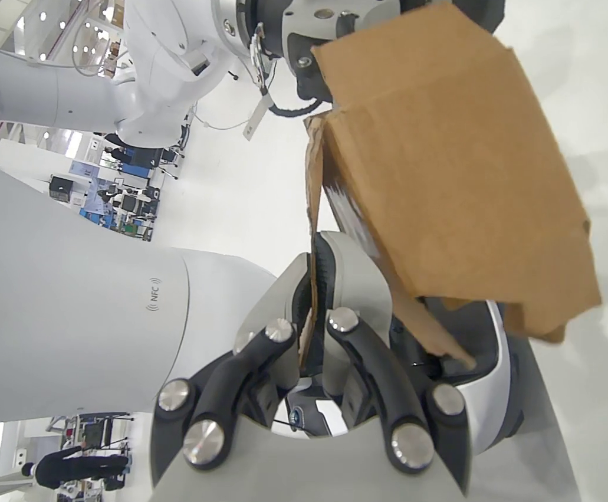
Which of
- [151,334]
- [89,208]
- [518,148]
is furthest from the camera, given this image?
[89,208]

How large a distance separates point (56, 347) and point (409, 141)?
32.8 centimetres

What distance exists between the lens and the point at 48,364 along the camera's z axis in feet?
0.799

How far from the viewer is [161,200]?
4.667m

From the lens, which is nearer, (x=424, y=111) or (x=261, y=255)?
(x=424, y=111)

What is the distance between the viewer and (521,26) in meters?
0.281

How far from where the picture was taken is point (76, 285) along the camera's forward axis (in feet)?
0.860

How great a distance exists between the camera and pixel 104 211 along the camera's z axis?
434.9cm

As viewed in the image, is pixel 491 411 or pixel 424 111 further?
pixel 491 411

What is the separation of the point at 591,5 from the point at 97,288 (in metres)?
0.543

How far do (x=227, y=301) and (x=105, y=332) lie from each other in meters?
0.136

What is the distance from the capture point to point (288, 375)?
0.279 ft

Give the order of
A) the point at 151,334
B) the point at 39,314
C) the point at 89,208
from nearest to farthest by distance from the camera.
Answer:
the point at 39,314, the point at 151,334, the point at 89,208

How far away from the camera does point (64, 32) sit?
4.465 m

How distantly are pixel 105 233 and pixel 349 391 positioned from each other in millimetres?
340

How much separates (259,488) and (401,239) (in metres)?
0.095

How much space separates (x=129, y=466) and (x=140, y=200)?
3821 mm

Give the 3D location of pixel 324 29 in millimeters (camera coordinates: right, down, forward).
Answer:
(13, -126, 156)

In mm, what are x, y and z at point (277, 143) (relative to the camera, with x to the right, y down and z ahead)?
(-163, -792, 2060)

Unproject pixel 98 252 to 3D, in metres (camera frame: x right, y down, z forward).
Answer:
(-0.213, 0.001, 0.291)

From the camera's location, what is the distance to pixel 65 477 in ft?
9.801

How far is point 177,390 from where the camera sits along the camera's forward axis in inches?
2.84

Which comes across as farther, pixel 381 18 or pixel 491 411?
pixel 491 411
